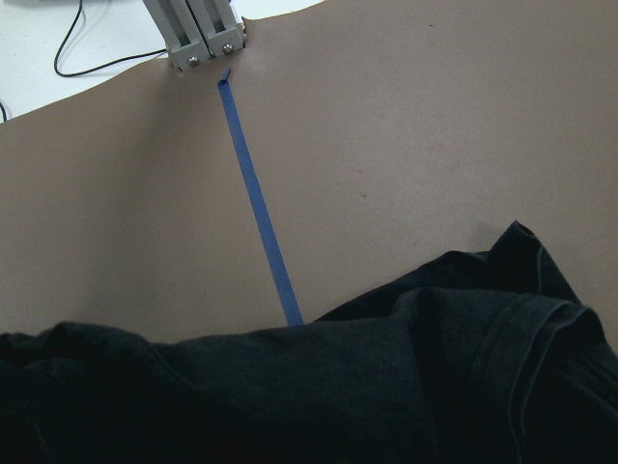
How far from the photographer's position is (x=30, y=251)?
0.347 meters

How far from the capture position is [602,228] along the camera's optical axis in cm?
27.6

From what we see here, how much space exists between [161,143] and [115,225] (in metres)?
0.079

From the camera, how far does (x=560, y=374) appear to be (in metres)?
0.237

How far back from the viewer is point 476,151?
317 millimetres

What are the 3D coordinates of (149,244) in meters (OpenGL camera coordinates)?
(-0.119, -0.010, -0.331)

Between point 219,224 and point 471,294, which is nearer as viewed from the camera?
point 471,294

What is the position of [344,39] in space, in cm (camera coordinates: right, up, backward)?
(3.0, 16.7, -39.0)

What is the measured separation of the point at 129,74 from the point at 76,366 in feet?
0.915

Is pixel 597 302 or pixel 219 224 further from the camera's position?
pixel 219 224

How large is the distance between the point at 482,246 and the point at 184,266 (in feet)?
0.662

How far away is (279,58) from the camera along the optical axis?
393mm

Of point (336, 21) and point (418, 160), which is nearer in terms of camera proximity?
point (418, 160)

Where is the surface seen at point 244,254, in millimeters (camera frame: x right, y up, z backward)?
(-46, -17, -312)

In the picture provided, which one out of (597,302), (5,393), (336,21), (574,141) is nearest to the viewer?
(5,393)

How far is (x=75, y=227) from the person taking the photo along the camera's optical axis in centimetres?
35.0

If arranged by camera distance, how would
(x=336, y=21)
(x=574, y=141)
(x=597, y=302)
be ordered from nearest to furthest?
(x=597, y=302) < (x=574, y=141) < (x=336, y=21)

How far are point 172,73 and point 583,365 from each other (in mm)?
385

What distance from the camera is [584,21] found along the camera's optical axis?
0.352 metres

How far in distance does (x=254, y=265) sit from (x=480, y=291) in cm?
14.6

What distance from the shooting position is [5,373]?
228 millimetres

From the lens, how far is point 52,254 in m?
0.342

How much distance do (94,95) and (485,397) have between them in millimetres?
405
